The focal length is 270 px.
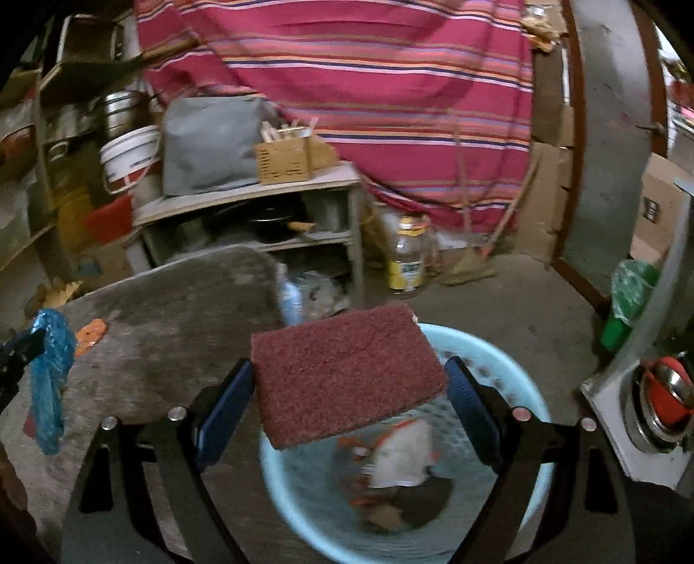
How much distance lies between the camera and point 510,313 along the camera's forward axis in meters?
1.018

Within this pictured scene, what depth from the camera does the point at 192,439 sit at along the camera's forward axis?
0.202 ft

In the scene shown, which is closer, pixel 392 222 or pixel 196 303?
pixel 196 303

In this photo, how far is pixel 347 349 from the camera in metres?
0.123

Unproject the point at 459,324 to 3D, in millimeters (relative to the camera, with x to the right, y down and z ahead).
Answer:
(446, 157, 1002)

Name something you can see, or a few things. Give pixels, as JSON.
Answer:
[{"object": "light blue basket", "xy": [404, 512]}]

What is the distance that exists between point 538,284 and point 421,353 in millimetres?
1416

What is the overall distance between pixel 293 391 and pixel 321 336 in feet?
0.102

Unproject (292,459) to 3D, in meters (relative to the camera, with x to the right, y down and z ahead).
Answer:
(-0.050, 0.153, 0.196)

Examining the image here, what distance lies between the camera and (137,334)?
311 millimetres

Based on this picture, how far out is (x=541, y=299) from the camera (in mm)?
1064

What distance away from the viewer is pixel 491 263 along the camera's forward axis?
1.321 meters

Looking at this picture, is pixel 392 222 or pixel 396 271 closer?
pixel 396 271

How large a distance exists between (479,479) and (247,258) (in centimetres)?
51.8

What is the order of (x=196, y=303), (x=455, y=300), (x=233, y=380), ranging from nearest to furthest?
1. (x=233, y=380)
2. (x=196, y=303)
3. (x=455, y=300)

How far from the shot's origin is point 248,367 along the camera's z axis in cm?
10.7

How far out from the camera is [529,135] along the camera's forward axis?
1.013 m

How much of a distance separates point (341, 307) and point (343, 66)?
1.015 meters
